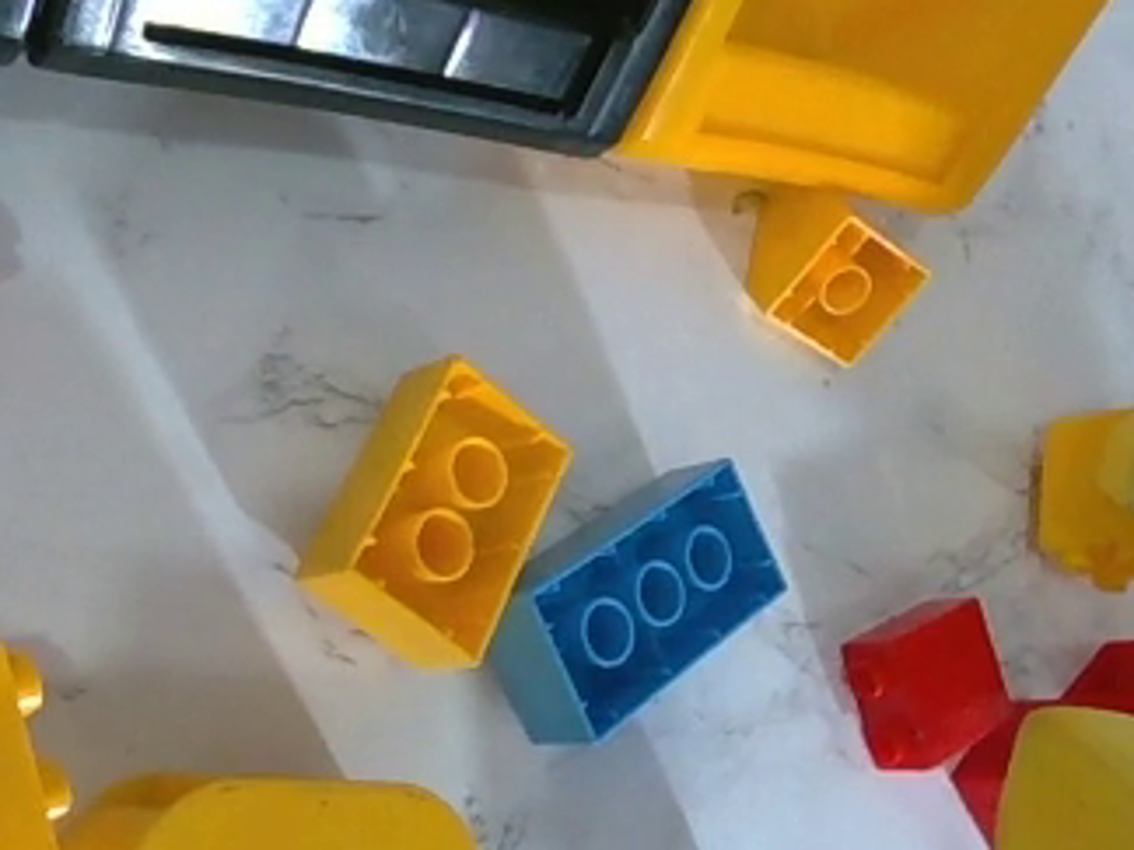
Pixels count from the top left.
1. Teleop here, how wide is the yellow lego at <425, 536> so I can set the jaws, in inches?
1.4 inches.
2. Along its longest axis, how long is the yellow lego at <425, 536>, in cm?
5.1 centimetres.
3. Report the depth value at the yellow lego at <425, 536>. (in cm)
25.1 centimetres.
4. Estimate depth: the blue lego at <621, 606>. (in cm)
26.7 centimetres.
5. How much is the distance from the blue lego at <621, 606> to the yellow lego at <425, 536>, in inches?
1.7 inches.
